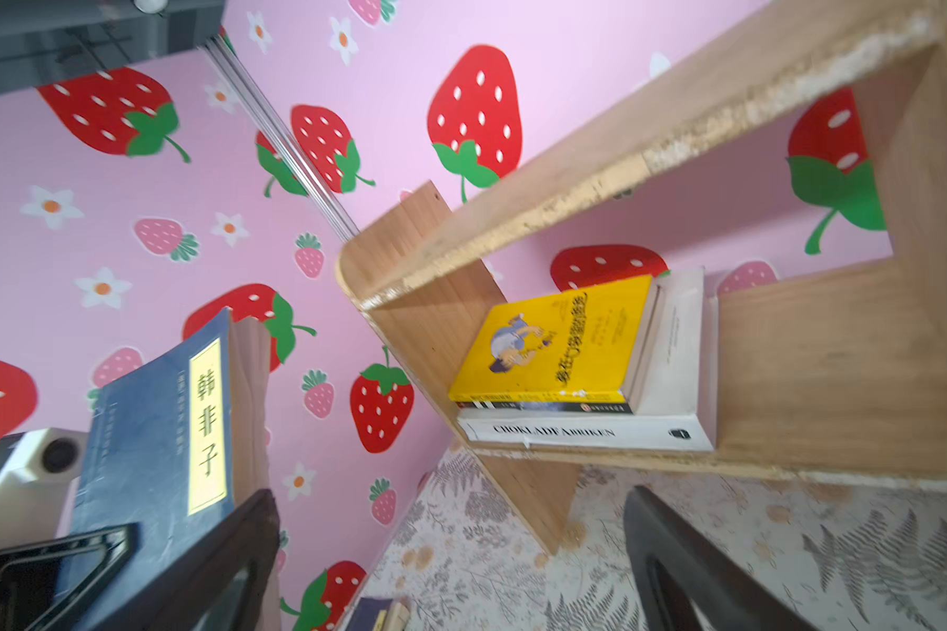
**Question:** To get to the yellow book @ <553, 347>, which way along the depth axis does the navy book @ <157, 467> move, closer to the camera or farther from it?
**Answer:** farther

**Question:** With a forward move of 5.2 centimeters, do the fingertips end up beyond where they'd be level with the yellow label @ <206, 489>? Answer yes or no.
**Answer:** no

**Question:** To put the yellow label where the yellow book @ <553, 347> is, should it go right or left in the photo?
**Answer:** right

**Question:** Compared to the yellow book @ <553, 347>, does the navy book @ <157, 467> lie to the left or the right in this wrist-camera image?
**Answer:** left

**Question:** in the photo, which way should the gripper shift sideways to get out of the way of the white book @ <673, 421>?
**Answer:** left

